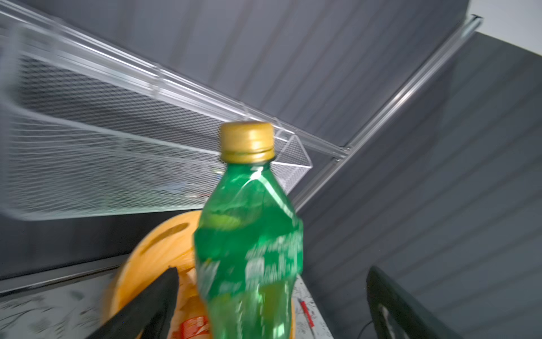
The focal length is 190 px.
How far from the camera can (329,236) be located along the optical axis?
2.545 ft

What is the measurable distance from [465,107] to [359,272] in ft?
1.916

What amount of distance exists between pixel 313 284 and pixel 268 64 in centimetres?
81.7

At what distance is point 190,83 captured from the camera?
27.2cm

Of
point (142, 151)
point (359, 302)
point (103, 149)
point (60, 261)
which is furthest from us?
point (359, 302)

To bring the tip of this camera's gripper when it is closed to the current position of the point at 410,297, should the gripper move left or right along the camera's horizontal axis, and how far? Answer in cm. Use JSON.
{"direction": "right", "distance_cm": 5.4}

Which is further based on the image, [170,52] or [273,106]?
[273,106]

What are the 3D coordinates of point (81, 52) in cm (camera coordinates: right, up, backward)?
(-18.4, 10.6, -18.3)

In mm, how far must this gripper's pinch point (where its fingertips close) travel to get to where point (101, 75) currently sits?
251

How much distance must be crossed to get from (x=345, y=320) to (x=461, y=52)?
2.959 feet

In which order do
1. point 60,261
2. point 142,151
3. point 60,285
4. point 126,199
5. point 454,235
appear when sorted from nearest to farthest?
point 142,151, point 126,199, point 60,285, point 60,261, point 454,235

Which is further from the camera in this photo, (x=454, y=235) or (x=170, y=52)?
(x=454, y=235)

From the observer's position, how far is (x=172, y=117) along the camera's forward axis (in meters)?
0.276

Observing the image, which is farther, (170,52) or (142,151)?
(170,52)

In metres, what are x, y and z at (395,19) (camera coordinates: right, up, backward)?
(0.254, 0.287, -0.389)

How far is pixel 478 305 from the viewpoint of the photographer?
1.640 feet

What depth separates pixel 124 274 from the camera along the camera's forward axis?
222 mm

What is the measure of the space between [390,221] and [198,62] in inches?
27.29

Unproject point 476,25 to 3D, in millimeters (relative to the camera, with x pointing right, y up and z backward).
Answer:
(562, 370, -521)

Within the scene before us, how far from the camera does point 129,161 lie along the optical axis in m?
0.180

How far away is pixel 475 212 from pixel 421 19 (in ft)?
1.573

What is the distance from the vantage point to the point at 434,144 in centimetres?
57.6

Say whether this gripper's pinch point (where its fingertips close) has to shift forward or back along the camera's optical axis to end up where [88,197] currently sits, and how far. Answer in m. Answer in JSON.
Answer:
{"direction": "forward", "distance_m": 0.090}

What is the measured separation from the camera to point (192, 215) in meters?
0.340

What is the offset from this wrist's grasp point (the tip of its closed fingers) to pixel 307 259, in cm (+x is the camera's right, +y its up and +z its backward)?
(16.0, -31.6, -74.2)

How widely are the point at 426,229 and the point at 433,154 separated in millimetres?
211

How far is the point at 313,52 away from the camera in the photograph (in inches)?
13.60
